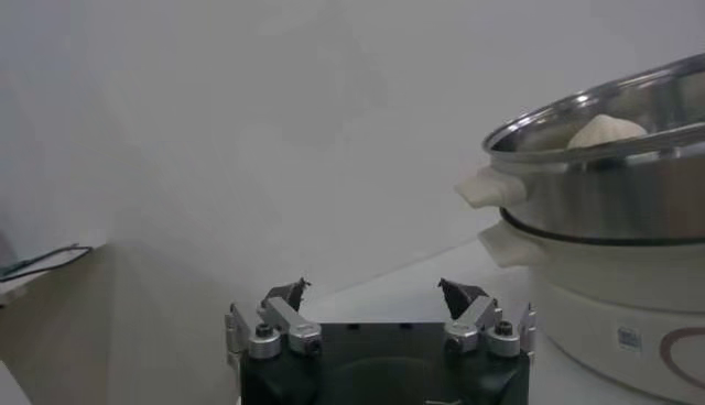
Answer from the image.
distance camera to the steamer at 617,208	9 inches
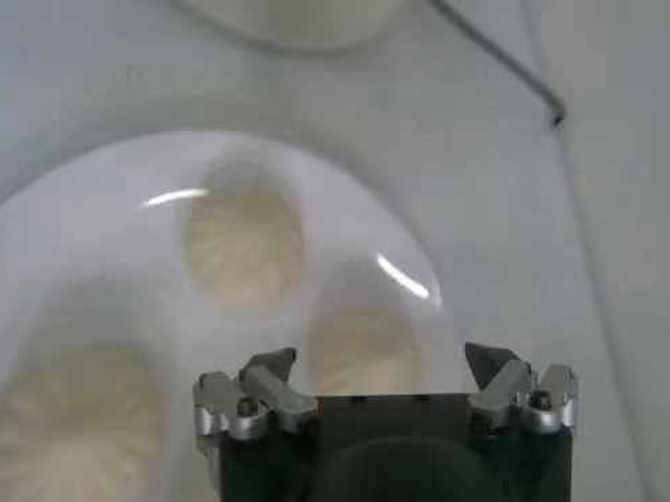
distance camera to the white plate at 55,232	10 inches
